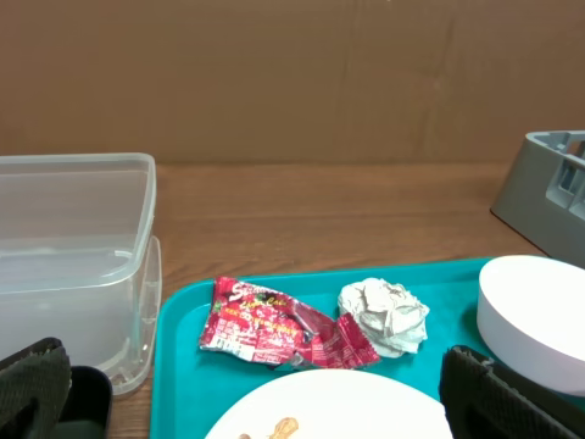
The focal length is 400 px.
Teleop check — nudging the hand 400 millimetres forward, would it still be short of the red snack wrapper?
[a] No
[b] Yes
a
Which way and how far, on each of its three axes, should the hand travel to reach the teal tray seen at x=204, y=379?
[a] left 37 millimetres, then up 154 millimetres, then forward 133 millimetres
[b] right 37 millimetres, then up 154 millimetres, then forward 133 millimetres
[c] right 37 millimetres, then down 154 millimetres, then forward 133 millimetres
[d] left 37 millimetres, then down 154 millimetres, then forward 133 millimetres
d
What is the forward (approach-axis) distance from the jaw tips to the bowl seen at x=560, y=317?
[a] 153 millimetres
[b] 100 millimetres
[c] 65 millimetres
a
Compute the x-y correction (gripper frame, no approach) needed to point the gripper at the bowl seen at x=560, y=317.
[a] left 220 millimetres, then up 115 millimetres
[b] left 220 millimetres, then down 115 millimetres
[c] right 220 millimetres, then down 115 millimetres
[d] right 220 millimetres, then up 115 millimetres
c
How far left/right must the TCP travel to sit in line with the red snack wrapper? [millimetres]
right 9 millimetres
